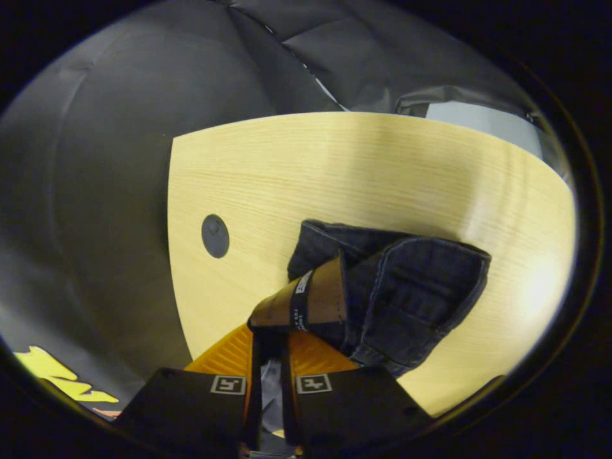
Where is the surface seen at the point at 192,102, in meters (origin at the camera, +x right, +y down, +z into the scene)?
(-0.170, -0.239, 0.234)

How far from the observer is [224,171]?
0.211m

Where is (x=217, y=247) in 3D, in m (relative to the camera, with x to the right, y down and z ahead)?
(-0.107, 0.025, 0.234)

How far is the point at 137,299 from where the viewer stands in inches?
9.88

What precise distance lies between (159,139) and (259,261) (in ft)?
0.892

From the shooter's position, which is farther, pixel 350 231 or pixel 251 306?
pixel 251 306

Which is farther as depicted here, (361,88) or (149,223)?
(361,88)

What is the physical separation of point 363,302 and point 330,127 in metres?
0.152

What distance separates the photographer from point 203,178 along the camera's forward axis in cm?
23.2

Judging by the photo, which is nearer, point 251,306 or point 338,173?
point 338,173

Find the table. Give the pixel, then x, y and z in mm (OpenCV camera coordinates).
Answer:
(337, 166), at (25, -54, 149)

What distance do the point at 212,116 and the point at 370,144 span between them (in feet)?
0.936

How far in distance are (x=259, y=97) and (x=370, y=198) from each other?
0.326 metres

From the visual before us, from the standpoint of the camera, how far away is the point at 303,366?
73 mm

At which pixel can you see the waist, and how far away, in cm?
[414,287], 12.0 cm

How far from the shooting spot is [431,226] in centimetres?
12.3

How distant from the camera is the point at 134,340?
23.5 centimetres

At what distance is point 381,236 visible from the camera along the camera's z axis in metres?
0.134

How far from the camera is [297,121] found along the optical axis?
6.26 inches
